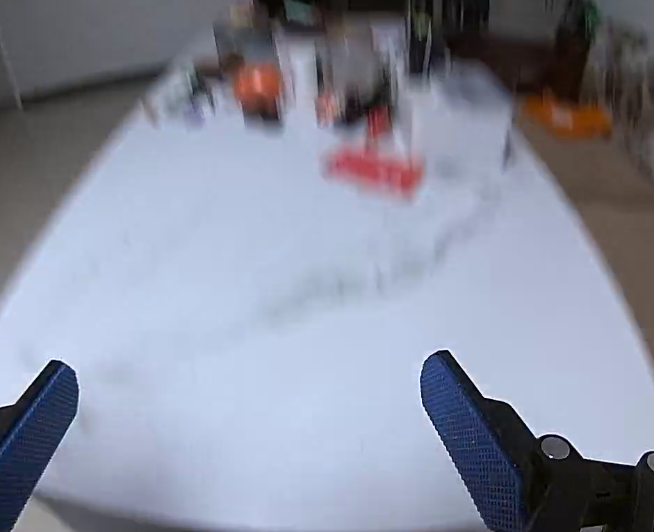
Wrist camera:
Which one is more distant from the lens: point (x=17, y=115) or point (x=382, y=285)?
point (x=17, y=115)

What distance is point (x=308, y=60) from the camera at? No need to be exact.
80 centimeters

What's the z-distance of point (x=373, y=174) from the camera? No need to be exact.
64 centimeters

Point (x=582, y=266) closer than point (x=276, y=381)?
no

